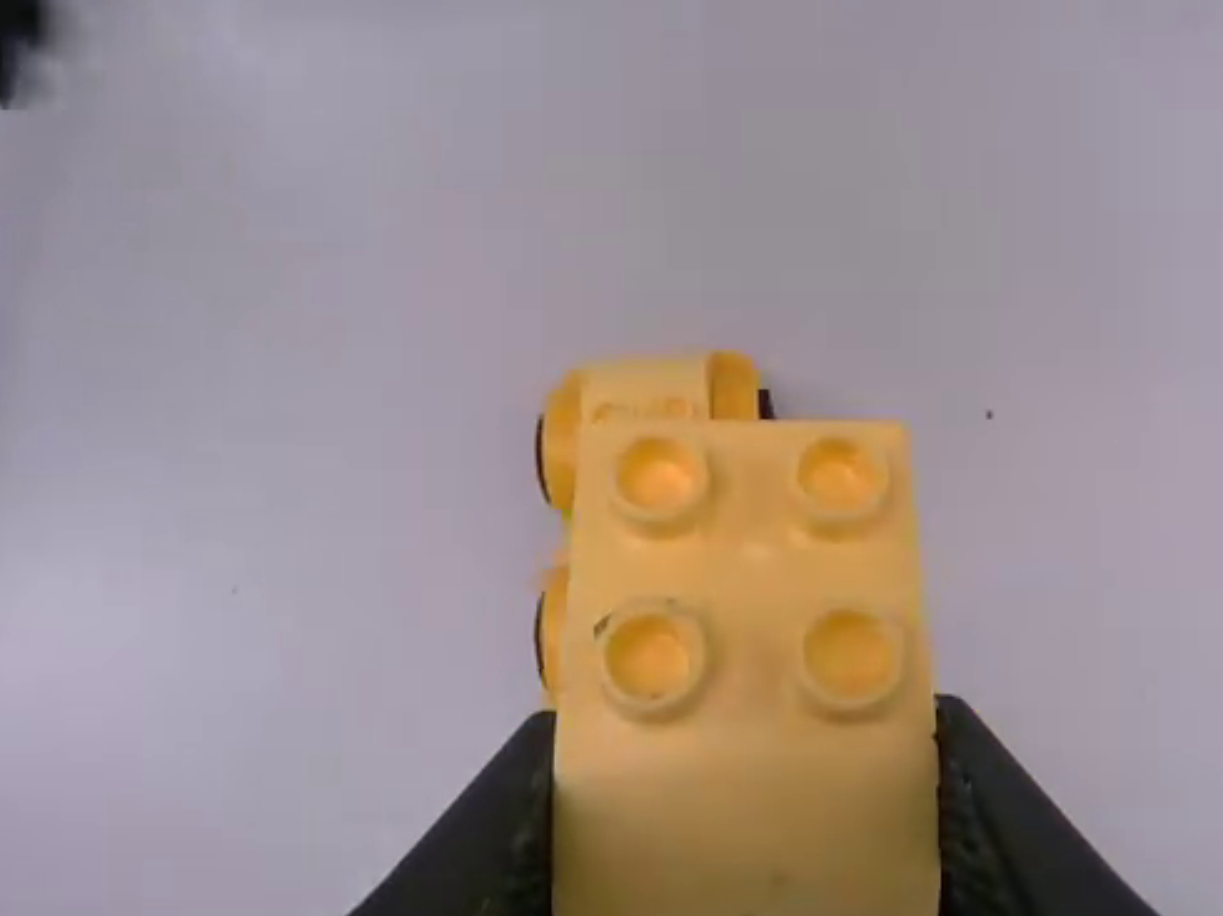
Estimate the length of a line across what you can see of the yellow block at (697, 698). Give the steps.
Real span ≈ 3.2 cm
Endpoints: (560, 698), (932, 698)
Span in pixels = 932 − 560 = 372 px
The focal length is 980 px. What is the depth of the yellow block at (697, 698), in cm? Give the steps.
Depth = focal length × real span ÷ span in pixels = 980 × 3.2 ÷ 372 = 8.4 cm
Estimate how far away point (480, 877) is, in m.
0.067
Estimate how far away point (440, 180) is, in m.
0.313
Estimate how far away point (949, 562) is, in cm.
25.9
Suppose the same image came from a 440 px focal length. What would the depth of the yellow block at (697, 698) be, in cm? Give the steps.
Depth = focal length × real span ÷ span in pixels = 440 × 3.2 ÷ 372 = 3.8 cm
